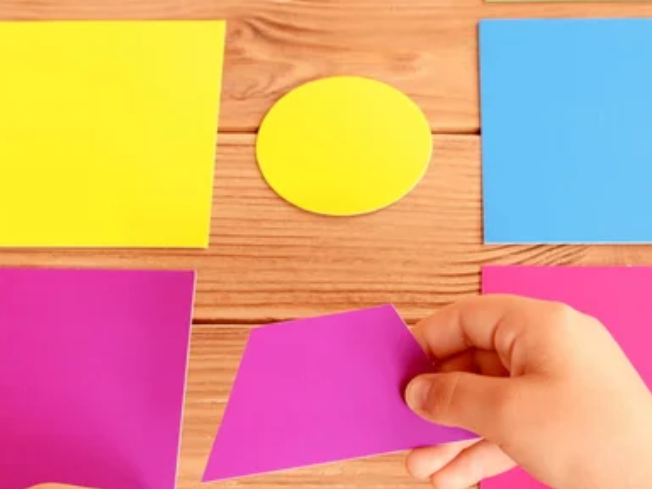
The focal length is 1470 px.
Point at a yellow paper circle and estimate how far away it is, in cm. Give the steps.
Position in the image: (343, 146)
Edge pixels: (257, 151), (432, 140)
Apparent size = √((432 − 257)² + (151 − 140)²) = 175 px
Physical size ≈ 6.2 cm
Depth = focal length × physical size ÷ apparent size = 1470 × 6.2 ÷ 175 = 52.1 cm
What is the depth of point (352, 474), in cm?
46.5
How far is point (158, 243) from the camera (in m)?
0.506
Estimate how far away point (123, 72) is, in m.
0.534
